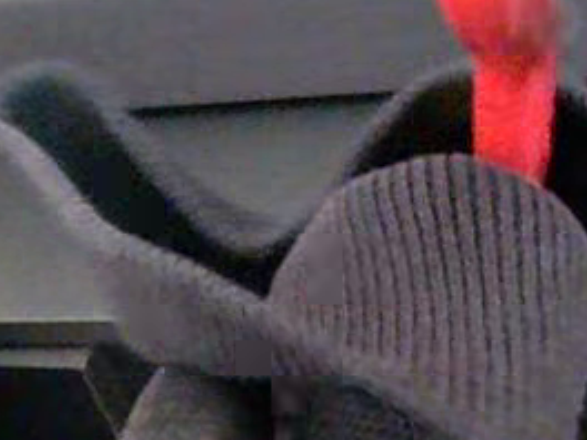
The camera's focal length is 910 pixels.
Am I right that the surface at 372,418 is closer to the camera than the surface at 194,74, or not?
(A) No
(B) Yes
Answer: B
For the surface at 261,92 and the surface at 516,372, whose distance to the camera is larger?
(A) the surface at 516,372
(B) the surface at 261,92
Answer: B
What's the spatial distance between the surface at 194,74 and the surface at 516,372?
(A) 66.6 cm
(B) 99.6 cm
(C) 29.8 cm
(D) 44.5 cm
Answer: D
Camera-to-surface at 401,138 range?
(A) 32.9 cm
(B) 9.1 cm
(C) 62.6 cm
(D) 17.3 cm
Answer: B
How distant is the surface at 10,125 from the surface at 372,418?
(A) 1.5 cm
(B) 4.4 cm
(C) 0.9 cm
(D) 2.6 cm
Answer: B
